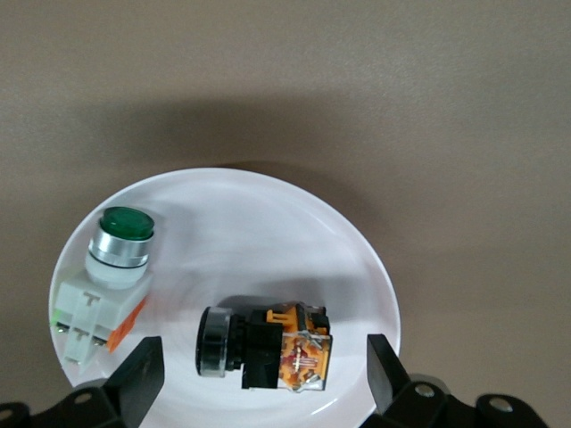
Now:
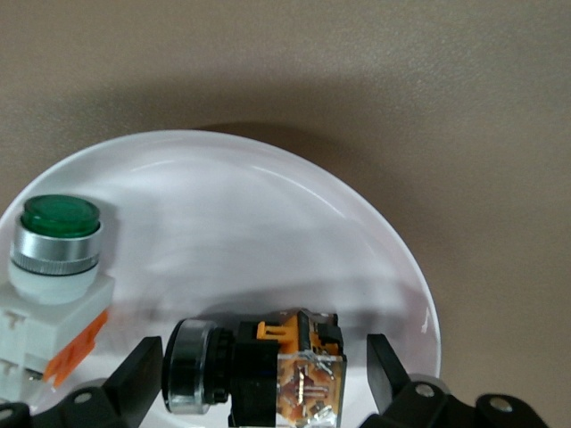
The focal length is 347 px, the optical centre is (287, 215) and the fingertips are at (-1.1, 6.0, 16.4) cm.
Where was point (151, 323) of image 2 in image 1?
[180, 308]
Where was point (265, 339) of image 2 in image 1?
[272, 322]
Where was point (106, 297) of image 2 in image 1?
[147, 286]
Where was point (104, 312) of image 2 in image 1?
[144, 299]
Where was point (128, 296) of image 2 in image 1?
[164, 286]
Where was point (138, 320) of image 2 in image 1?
[170, 306]
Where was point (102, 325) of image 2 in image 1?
[141, 308]
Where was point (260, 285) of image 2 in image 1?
[269, 282]
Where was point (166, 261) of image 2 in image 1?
[196, 261]
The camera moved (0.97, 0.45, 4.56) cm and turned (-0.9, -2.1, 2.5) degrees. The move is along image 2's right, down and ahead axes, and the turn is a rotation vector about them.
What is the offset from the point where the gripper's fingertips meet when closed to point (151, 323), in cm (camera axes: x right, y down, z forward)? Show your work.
Same point in image 1: (180, 308)
Lens distortion: small
Without the rotation = (180, 308) rotated by (0.9, 2.1, -2.5) degrees = (198, 305)
Disparity in x = 198 - 151 = 47 px
Pixels from centre = 198 - 287 = -89 px
Depth = (focal length · move right - pixels from centre · move ahead) / disparity = (347 · 0.97 - (-89) · 4.56) / 47 = (336.59 - (-405.84)) / 47 = 742.43 / 47 = 15.8 cm
Right of the camera = (x - centre x) · depth / focal length = (151 - 287) · 15.8 / 347 = -6.2 cm
Down from the camera = (y - centre y) · depth / focal length = (323 - 215) · 15.8 / 347 = 4.9 cm
From the fingertips = (right, down, depth) - fingertips = (-6.2, 4.9, 15.8) - (-1.1, 6.0, 16.4) = (-5.1, -1.1, -0.6) cm
Between the fingers? no
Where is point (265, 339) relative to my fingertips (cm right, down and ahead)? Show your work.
Same point in image 1: (272, 322)
Lens distortion: small
Without the rotation = (272, 322) rotated by (0.9, 2.1, -2.5) degrees = (289, 316)
Disparity in x = 289 - 265 = 24 px
Pixels from centre = 289 - 287 = 2 px
Depth = (focal length · move right - pixels from centre · move ahead) / disparity = (347 · 0.97 - 2 · 4.56) / 24 = (336.59 - 9.12) / 24 = 327.47 / 24 = 13.6 cm
Right of the camera = (x - centre x) · depth / focal length = (265 - 287) · 13.6 / 347 = -0.9 cm
Down from the camera = (y - centre y) · depth / focal length = (339 - 215) · 13.6 / 347 = 4.9 cm
From the fingertips = (right, down, depth) - fingertips = (-0.9, 4.9, 13.6) - (-1.1, 6.0, 16.4) = (0.2, -1.1, -2.8) cm
Between the fingers? maybe
